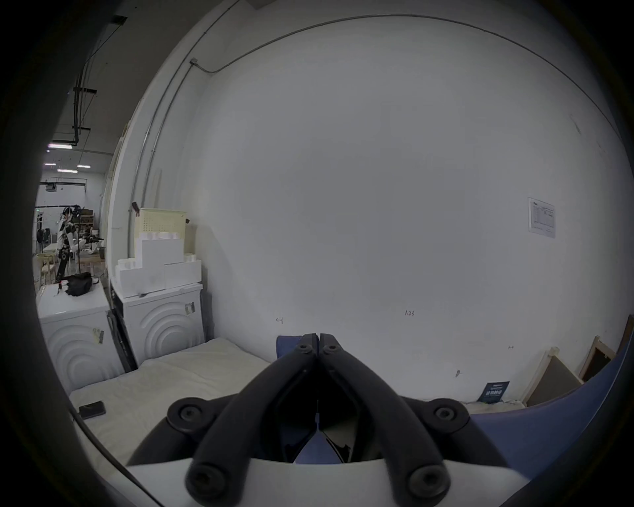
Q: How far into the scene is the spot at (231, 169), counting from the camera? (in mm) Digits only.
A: 1095
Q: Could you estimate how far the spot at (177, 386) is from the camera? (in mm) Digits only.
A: 553
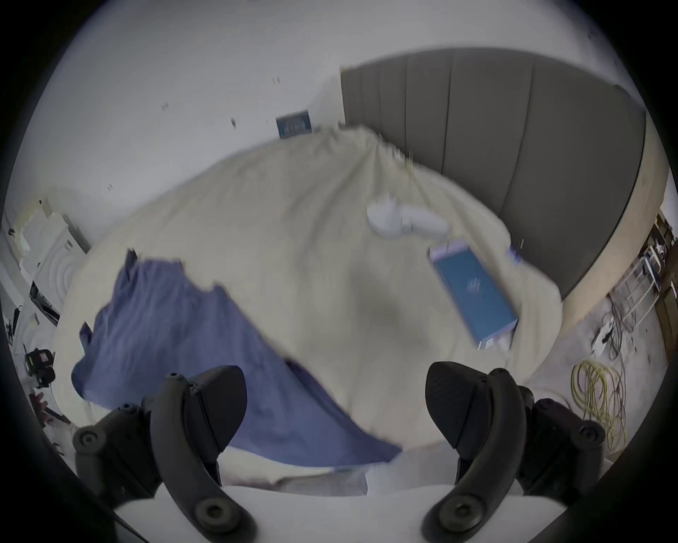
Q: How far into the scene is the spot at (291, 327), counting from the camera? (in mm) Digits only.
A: 232
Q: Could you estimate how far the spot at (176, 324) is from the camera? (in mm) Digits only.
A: 247
